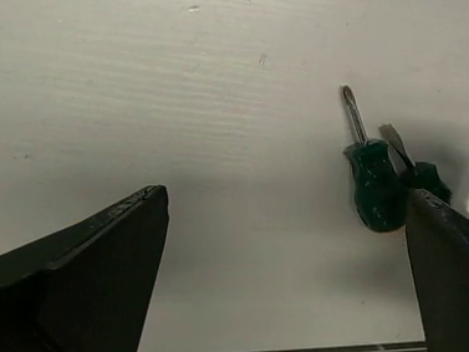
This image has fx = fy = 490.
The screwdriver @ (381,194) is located 0.169 meters from the end effector's fingertips.
